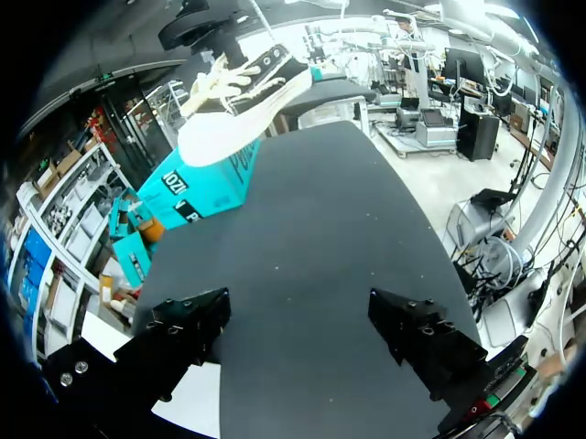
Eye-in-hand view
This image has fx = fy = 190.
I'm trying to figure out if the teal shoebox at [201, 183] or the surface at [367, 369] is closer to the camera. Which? the surface at [367, 369]
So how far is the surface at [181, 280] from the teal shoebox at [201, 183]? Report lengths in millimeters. 224 mm
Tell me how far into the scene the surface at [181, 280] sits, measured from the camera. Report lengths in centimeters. 35.1 cm
